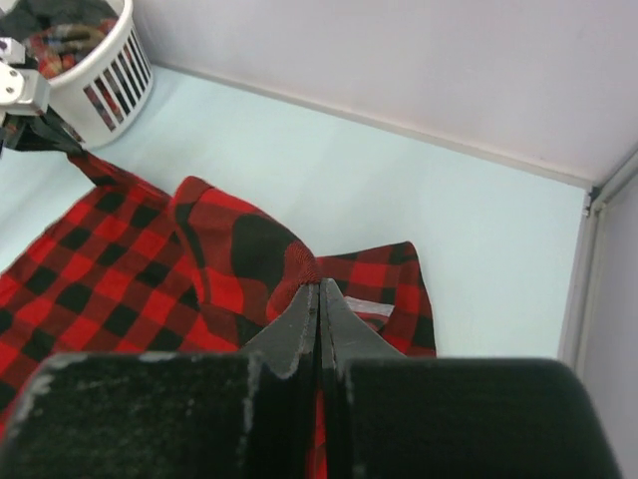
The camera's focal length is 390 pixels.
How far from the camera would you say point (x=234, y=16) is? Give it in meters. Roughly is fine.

About 0.66 meters.

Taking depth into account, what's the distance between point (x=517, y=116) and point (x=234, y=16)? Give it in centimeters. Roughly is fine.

50 centimeters

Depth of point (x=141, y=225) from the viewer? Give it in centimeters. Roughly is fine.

About 62 centimeters.

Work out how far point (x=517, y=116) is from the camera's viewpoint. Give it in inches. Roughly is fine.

About 23 inches from the camera.

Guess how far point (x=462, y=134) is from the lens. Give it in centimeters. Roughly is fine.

67 centimeters, roughly.

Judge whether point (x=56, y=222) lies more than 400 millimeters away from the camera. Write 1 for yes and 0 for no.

1

